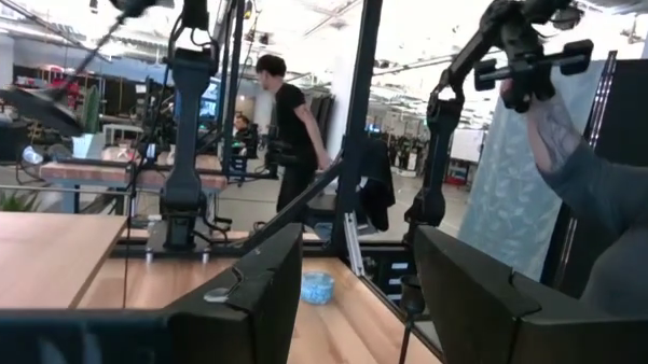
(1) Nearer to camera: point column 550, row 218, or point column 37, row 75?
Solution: Point column 550, row 218
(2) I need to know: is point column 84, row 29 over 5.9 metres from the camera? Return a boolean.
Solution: False
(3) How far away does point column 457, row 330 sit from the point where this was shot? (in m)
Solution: 0.08 metres
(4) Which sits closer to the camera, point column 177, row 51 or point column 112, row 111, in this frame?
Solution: Point column 177, row 51
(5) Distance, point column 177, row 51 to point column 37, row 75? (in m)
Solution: 4.82 metres
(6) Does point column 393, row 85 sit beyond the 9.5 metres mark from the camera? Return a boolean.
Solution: False
